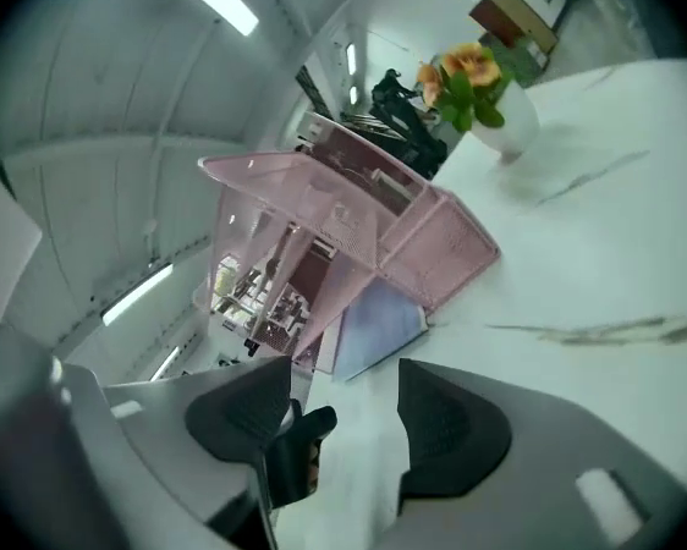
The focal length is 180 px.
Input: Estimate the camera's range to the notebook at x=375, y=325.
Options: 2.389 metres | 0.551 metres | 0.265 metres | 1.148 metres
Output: 0.265 metres
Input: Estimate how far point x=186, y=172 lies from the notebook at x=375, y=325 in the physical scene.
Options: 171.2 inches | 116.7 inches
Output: 116.7 inches
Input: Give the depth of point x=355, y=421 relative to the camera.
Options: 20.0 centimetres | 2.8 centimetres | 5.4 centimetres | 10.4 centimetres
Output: 20.0 centimetres
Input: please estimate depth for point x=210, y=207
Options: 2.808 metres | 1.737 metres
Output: 2.808 metres
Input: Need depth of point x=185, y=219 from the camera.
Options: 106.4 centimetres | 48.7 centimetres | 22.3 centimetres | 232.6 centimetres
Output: 232.6 centimetres
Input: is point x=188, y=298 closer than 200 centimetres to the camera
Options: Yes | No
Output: No
